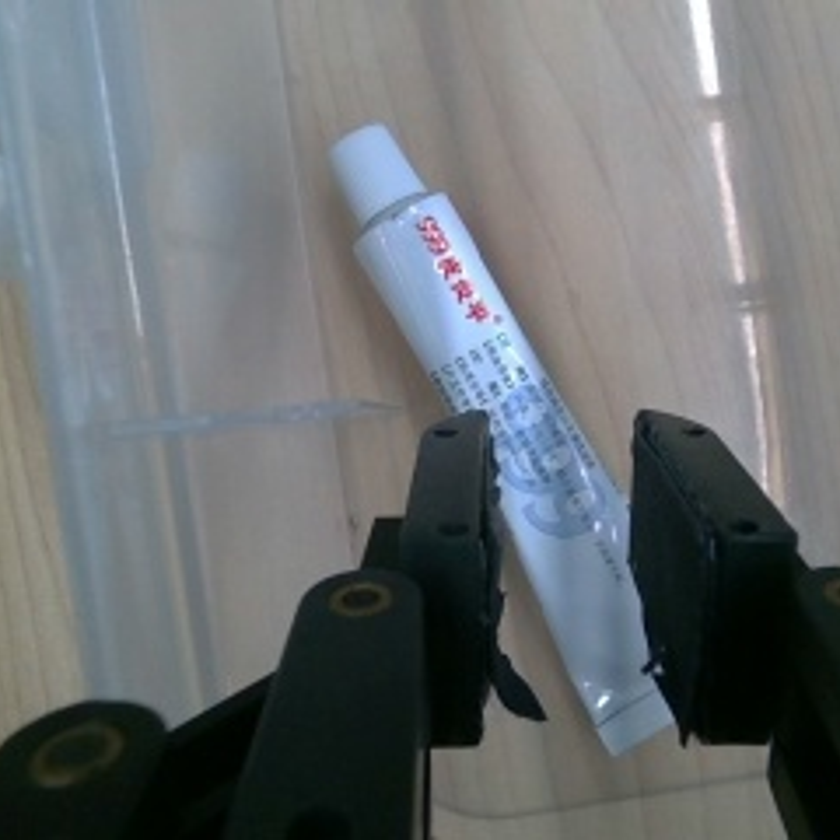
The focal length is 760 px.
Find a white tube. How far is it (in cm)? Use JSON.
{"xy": [460, 306], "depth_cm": 14.3}
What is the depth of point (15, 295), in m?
0.16
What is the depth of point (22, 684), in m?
0.16
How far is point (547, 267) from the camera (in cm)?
16.5
